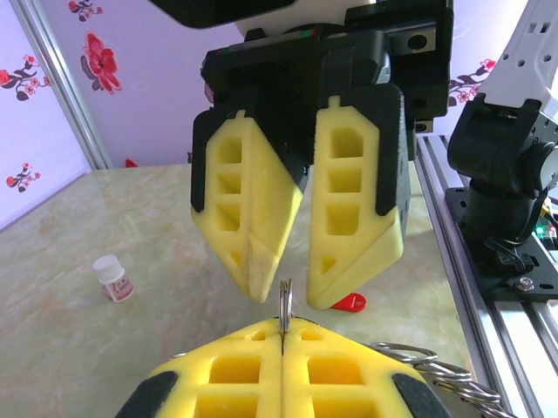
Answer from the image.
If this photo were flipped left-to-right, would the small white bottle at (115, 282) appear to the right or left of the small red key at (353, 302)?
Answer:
right
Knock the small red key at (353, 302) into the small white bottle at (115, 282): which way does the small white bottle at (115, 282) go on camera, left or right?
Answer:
left
